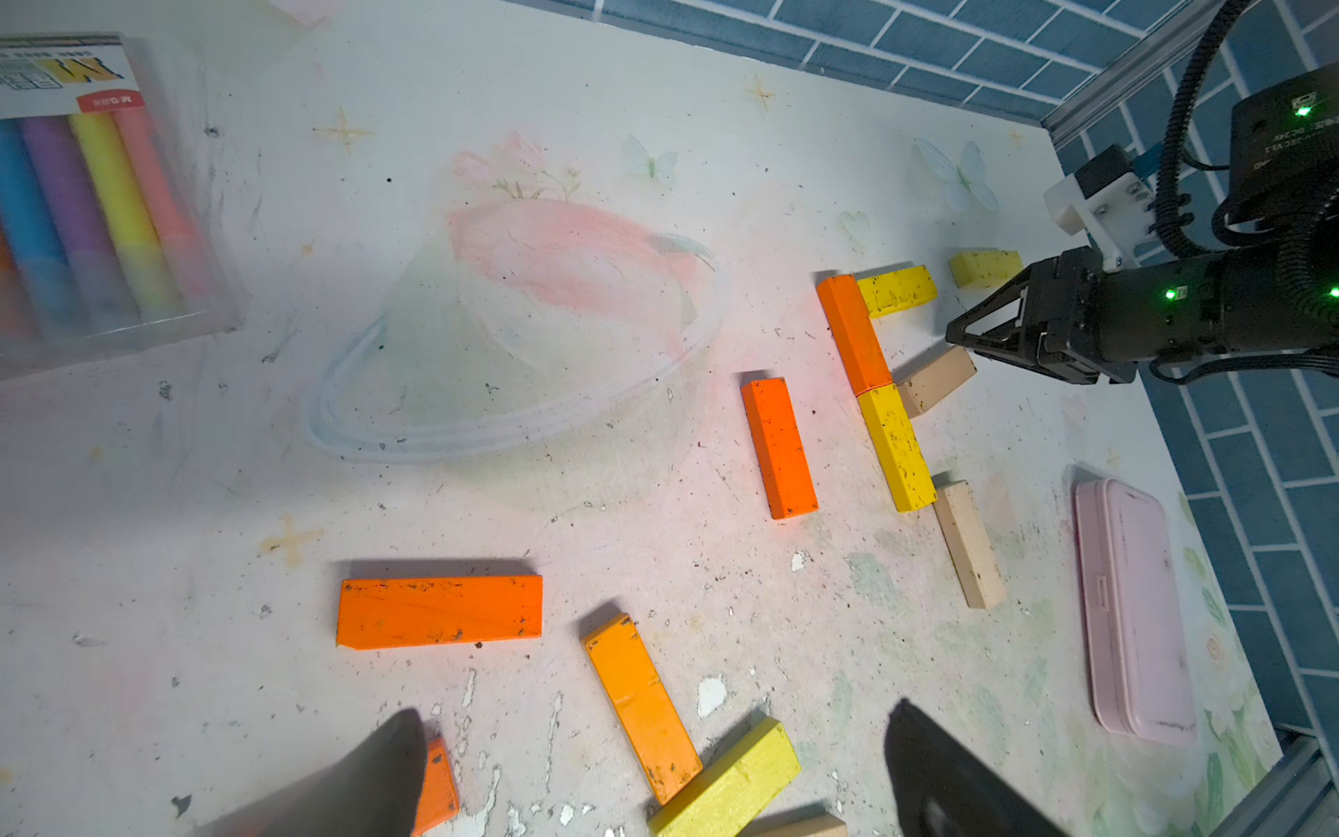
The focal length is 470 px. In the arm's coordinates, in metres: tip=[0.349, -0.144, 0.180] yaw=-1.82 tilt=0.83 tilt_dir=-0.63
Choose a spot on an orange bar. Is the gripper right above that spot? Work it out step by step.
Orange bar: pixel (616, 649)
Spot straight below the gripper: (536, 640)
Error right in the image ≈ 0.042 m
Error up in the image ≈ -0.006 m
Image right, in the arm's axes = (cos(yaw), sin(yaw)) = (cos(-1.82), sin(-1.82)) = (-0.247, -0.969)
Image up, in the arm's axes = (-sin(yaw), cos(yaw)) = (0.969, -0.247)
Move = error right · image right + error up · image up = 0.042 · (-0.247, -0.969) + (-0.006) · (0.969, -0.247) = (-0.016, -0.039) m
Goal = tip + move = (0.349, -0.144) + (-0.016, -0.039) = (0.333, -0.183) m
Distance to move = √((-0.016)² + (-0.039)²) = 0.042 m
Lined up (within 0.02 m)? 0.042 ≥ 0.02, so no
